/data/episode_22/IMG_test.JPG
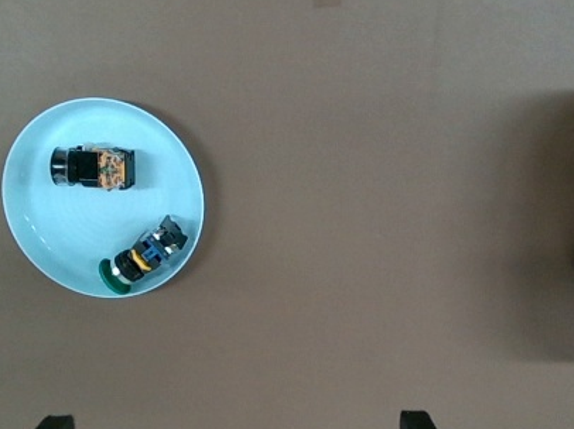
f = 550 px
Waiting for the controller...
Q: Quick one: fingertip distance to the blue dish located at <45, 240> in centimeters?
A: 41.2 cm.
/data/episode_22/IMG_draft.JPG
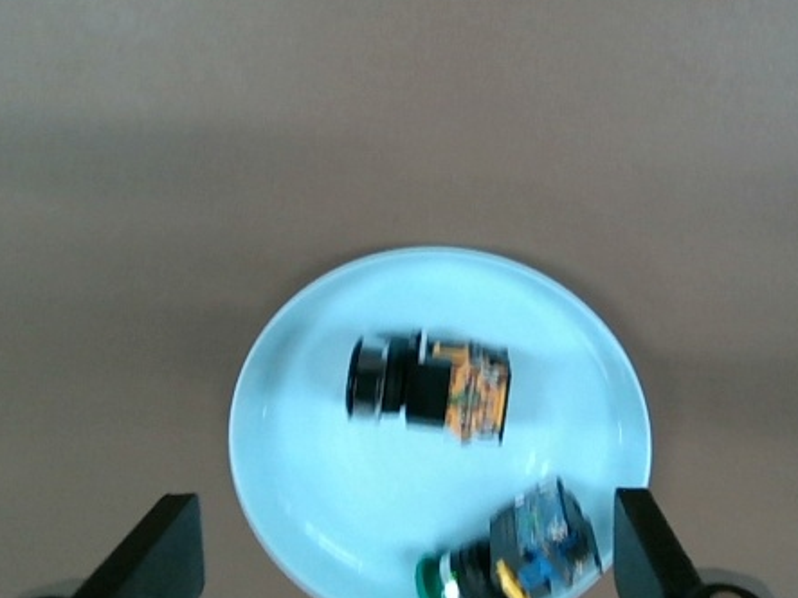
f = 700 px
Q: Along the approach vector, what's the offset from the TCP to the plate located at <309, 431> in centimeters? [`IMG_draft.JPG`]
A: 15.5 cm.
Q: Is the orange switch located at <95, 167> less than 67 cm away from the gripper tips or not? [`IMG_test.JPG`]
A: Yes.
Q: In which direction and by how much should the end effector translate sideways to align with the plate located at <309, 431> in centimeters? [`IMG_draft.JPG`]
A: 5.8 cm to the left.
